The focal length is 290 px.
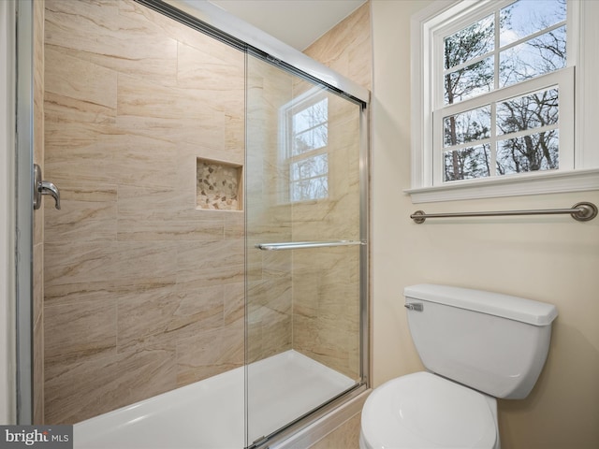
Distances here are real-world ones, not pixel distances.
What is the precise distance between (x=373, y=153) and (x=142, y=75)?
1.32 metres

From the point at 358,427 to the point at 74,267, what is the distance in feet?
5.16

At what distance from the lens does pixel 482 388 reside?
1083 millimetres

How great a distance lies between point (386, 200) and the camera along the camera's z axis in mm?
1622

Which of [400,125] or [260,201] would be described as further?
[400,125]

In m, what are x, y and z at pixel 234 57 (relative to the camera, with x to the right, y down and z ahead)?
(-0.41, -1.06, 1.83)

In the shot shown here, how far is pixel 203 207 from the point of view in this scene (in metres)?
1.77

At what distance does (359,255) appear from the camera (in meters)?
1.68

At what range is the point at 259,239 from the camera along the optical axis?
1.17 meters

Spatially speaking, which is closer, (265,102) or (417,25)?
(265,102)

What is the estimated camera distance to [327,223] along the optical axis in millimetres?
1494

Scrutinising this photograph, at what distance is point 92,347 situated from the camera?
1.38 meters

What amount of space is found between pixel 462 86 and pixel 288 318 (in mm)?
1398

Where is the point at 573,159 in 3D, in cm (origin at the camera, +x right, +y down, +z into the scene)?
(101, -24, 107)

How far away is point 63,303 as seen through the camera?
1304 millimetres

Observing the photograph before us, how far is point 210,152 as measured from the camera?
175cm

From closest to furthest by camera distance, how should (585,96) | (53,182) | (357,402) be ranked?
(585,96)
(53,182)
(357,402)

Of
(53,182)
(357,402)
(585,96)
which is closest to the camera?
(585,96)

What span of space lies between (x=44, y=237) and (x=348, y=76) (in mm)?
1838

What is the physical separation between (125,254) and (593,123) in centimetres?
204

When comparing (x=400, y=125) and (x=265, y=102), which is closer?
(x=265, y=102)

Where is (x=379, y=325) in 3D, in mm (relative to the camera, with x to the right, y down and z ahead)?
(462, 581, 1662)

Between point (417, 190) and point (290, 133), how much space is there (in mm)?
695
